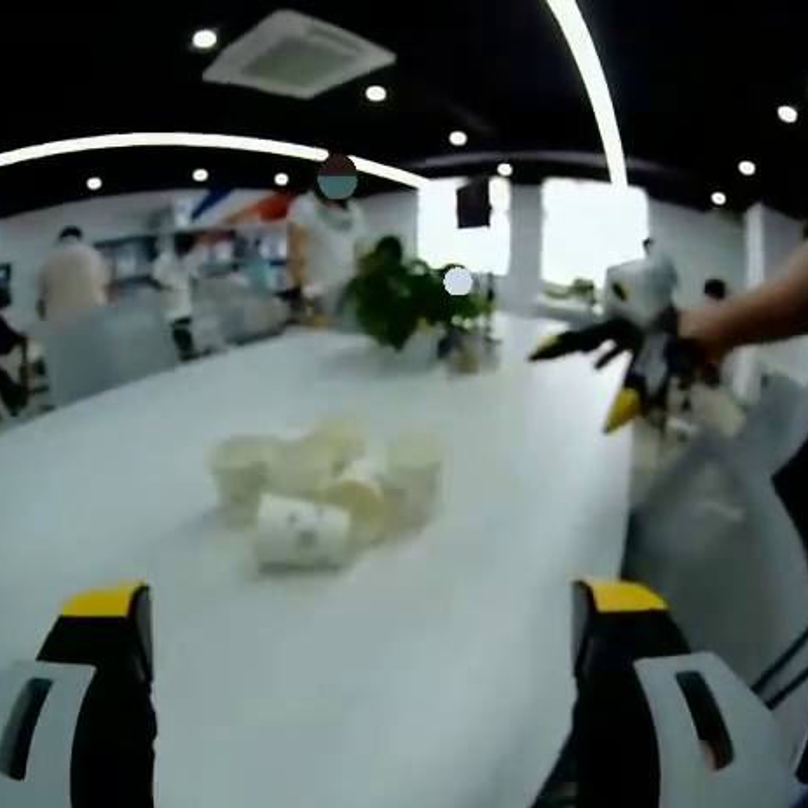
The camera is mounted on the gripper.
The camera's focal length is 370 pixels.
If the paper cup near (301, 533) and the plant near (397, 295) were slid sideways until both sat on one line of sight from the camera, which would be hidden behind the other, the plant or the paper cup?
Answer: the plant
If the picture were mirrored top-to-bottom, would the plant then sit nearer the top edge than the paper cup?
Answer: no
If a sensor reports each object's distance from the lens in meters, which reading would be lower, the paper cup or the plant?
Answer: the paper cup
When a scanner sweeps this picture from top to bottom, does it reach the paper cup later than the plant?
Answer: yes
